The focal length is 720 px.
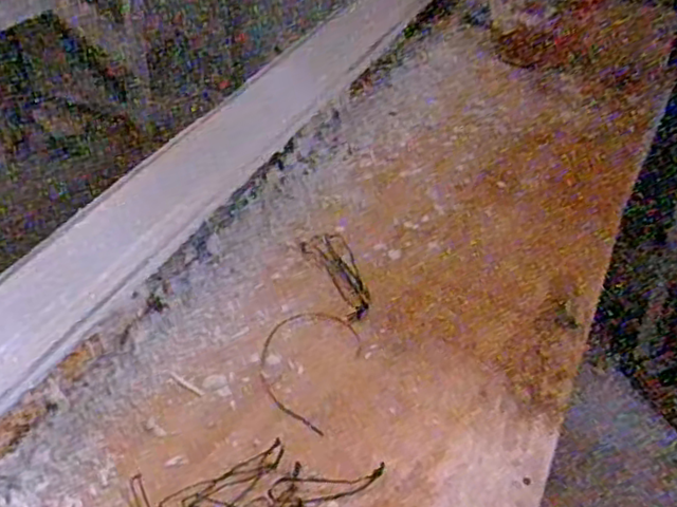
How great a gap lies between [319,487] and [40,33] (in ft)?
5.15

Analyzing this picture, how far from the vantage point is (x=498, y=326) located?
802 mm

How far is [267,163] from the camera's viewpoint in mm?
980

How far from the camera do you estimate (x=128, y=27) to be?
185.0cm

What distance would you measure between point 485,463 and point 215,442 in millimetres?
255

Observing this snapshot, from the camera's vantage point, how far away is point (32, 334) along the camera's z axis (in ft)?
2.26

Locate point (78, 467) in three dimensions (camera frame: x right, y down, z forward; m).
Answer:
(-0.233, 0.193, 0.643)

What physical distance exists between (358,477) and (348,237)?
0.34 m

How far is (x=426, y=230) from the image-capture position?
0.93m

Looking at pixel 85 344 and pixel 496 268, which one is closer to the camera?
pixel 85 344

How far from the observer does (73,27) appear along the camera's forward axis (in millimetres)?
1813

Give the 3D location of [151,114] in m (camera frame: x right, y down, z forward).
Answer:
(-0.523, -0.390, 2.004)

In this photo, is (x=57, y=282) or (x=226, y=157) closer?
(x=57, y=282)

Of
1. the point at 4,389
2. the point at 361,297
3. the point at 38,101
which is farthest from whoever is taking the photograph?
the point at 38,101

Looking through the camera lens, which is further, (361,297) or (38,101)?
(38,101)

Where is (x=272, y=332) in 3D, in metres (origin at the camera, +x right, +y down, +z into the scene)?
(-0.072, 0.086, 0.776)

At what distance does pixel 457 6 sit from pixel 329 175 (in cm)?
45.7

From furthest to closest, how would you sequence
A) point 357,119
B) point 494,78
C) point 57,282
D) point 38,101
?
point 38,101, point 494,78, point 357,119, point 57,282

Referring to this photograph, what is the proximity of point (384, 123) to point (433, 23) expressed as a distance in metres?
0.25

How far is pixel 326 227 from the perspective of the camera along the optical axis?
91.9 cm

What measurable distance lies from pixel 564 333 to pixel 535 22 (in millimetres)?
579

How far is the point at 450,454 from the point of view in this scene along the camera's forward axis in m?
0.68

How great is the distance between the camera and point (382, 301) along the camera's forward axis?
82.9cm
